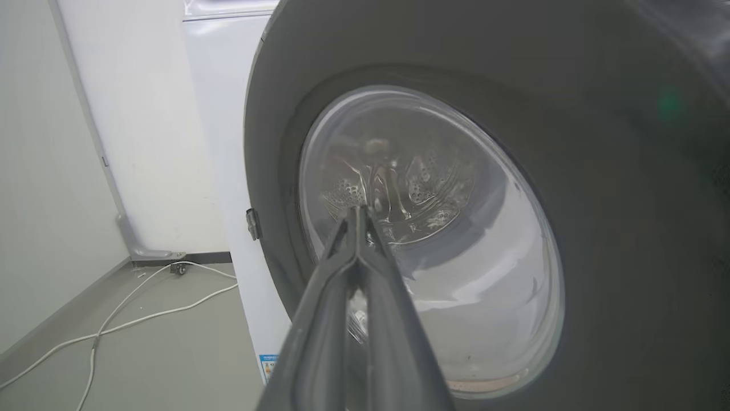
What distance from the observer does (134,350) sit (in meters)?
0.751

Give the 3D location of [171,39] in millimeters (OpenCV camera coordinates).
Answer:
(-591, -489, 850)

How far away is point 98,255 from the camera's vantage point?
0.944 meters

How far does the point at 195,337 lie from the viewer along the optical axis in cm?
78.8

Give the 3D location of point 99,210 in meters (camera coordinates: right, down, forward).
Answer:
(-0.926, 0.048, 0.960)

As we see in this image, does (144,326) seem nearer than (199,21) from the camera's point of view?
No

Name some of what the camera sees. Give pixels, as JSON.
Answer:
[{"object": "glass", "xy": [433, 245]}]

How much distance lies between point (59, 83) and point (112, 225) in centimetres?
49.5

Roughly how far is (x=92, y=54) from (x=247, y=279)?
96.4 centimetres

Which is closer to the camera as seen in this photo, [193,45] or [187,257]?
[193,45]

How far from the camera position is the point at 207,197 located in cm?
104.6

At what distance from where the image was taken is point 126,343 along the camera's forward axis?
30.50 inches

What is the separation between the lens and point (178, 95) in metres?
0.913

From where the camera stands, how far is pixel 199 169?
1.009 meters

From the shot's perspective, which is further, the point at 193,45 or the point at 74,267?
the point at 74,267

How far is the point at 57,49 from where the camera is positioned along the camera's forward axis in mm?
807

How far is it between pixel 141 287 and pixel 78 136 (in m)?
0.561

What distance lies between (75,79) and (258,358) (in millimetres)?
1060
